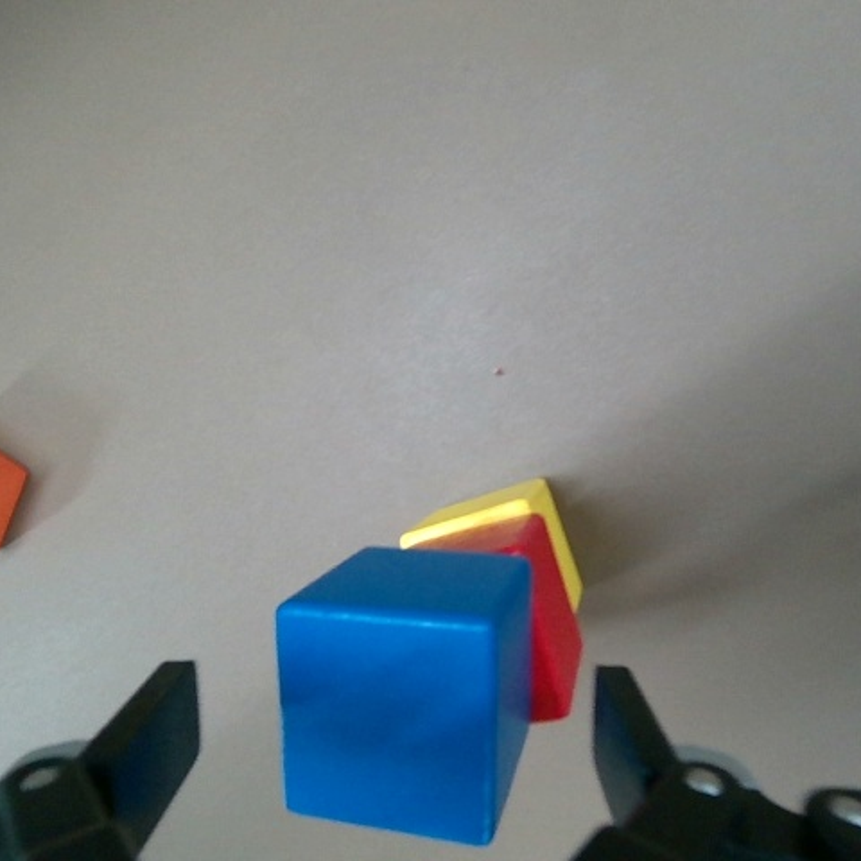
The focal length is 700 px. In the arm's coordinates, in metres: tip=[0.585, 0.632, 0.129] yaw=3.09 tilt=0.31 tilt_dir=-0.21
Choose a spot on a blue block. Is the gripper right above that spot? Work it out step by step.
Blue block: pixel (402, 646)
Going straight down, the gripper lands at: (403, 685)
Error right in the image ≈ 0.007 m
Error up in the image ≈ 0.017 m
Image right, in the arm's axes = (cos(yaw), sin(yaw)) = (cos(3.09), sin(3.09)) = (-0.999, 0.052)
Image up, in the arm's axes = (-sin(yaw), cos(yaw)) = (-0.052, -0.999)
Move = error right · image right + error up · image up = 0.007 · (-0.999, 0.052) + 0.017 · (-0.052, -0.999) = (-0.008, -0.017) m
New position = tip + move = (0.585, 0.632) + (-0.008, -0.017) = (0.577, 0.615) m
Distance to move = √((-0.008)² + (-0.017)²) = 0.019 m
Lined up (within 0.02 m)? 0.019 < 0.02, so yes
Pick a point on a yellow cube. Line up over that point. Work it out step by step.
Yellow cube: pixel (530, 497)
Going straight down, the gripper lands at: (403, 685)
Error right in the image ≈ 0.013 m
Error up in the image ≈ 0.031 m
Image right, in the arm's axes = (cos(yaw), sin(yaw)) = (cos(3.09), sin(3.09)) = (-0.999, 0.052)
Image up, in the arm's axes = (-sin(yaw), cos(yaw)) = (-0.052, -0.999)
Move = error right · image right + error up · image up = 0.013 · (-0.999, 0.052) + 0.031 · (-0.052, -0.999) = (-0.015, -0.030) m
New position = tip + move = (0.585, 0.632) + (-0.015, -0.030) = (0.570, 0.602) m
Distance to move = √((-0.015)² + (-0.030)²) = 0.034 m
Lined up already (within 0.02 m)? 0.034 ≥ 0.02, so no
